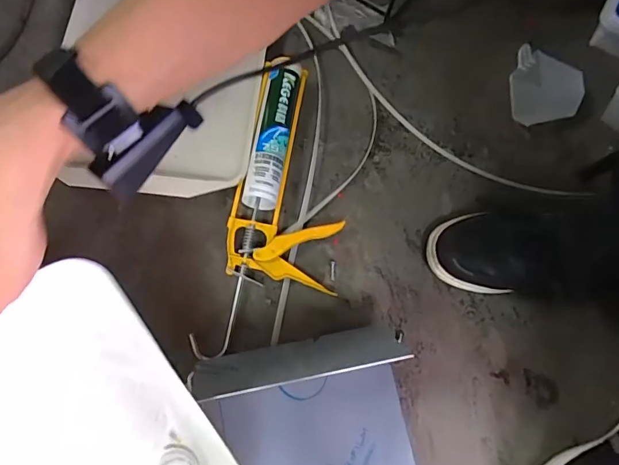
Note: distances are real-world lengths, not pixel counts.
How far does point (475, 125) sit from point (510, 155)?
66mm

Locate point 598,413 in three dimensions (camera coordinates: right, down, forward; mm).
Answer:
(344, 217, 575)

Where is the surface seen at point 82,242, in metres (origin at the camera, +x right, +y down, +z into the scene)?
(-0.283, 0.012, 0.530)

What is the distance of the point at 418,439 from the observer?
0.546 m

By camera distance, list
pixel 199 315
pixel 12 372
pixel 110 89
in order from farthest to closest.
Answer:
pixel 199 315, pixel 12 372, pixel 110 89

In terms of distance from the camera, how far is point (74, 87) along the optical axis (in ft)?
0.729

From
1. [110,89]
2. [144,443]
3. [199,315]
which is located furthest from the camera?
[199,315]

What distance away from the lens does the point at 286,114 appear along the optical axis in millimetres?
607

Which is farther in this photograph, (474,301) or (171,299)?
(474,301)

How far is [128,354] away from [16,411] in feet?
0.350

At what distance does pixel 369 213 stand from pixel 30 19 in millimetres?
608

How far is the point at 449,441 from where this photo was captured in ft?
1.809

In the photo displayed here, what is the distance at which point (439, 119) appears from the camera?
2.228ft

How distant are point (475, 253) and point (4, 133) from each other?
514mm

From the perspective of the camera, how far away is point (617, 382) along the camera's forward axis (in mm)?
591

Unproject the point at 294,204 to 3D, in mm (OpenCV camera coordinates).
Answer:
(-22, -39, 611)

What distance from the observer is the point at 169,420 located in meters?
0.464

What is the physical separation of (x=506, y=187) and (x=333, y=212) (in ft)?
0.811

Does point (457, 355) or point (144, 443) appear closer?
point (144, 443)

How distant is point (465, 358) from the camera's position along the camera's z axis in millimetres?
576

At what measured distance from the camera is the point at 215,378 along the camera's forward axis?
1.467ft

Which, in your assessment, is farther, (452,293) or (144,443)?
(452,293)

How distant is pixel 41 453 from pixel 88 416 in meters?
0.048
